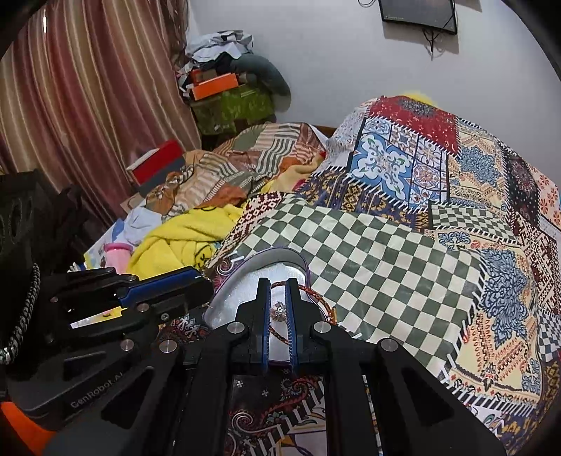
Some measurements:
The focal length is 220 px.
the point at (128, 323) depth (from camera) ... 77 millimetres.
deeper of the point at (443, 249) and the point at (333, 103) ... The point at (333, 103).
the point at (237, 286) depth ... 189 millimetres.
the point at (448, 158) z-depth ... 341 millimetres.
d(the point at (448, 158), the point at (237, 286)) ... 494 millimetres.
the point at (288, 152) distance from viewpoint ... 769 millimetres.
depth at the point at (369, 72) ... 881 millimetres.
